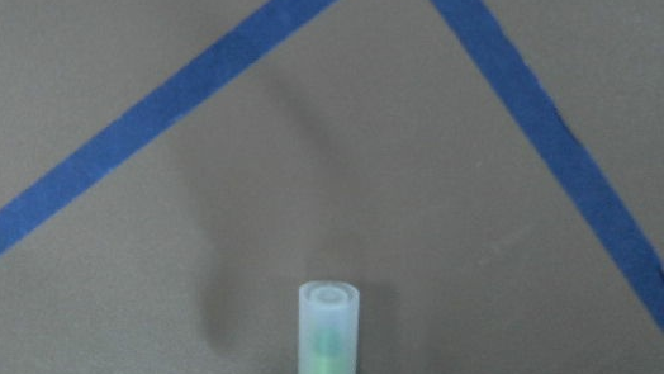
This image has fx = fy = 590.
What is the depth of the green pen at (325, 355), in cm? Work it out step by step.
Actual span ≈ 1.5 cm
Endpoints: (298, 355), (355, 357)
Span in pixels = √((355 − 298)² + (357 − 355)²) = 57 px
Distance from the camera = focal length × actual span ÷ span in pixels = 590 × 1.5 ÷ 57 = 15.5 cm
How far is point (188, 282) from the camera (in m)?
0.164
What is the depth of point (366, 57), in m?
0.147
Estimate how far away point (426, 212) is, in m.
0.155
